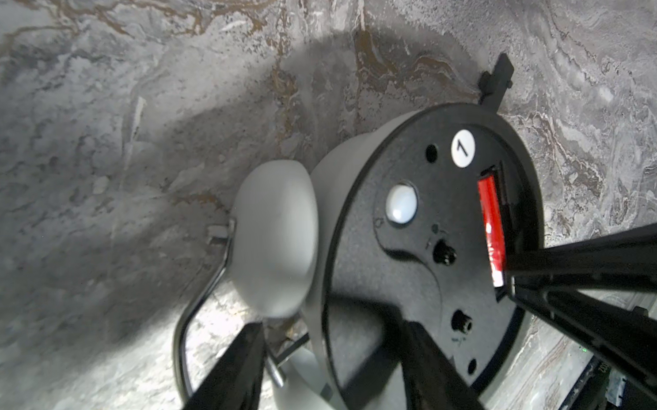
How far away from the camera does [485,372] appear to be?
126mm

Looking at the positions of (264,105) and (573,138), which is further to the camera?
(573,138)

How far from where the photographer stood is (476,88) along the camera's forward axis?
0.557 feet

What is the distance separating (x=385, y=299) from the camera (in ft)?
0.307

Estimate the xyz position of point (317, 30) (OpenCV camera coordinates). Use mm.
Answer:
(-5, -68, 117)

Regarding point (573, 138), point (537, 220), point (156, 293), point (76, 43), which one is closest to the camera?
point (76, 43)

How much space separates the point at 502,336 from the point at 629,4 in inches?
13.53

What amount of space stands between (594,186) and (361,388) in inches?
11.45

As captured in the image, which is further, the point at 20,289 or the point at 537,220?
the point at 537,220

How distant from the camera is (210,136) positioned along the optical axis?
0.343 feet

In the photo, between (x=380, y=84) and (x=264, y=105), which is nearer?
(x=264, y=105)

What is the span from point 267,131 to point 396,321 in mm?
78

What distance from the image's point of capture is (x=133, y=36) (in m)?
0.089

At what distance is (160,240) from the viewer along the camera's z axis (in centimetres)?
10.3

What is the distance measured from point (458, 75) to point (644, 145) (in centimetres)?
30.6

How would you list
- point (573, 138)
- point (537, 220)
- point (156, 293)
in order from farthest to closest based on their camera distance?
point (573, 138)
point (537, 220)
point (156, 293)

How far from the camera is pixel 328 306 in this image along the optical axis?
0.276ft

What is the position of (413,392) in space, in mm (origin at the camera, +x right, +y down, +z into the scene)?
(24, 48, 87)

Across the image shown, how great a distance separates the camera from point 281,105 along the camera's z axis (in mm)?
115

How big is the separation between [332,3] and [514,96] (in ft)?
0.468

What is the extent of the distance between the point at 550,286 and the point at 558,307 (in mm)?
16

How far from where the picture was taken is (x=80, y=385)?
9.9 centimetres

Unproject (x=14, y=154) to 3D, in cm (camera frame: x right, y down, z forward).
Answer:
(-8.7, -1.3, 8.2)
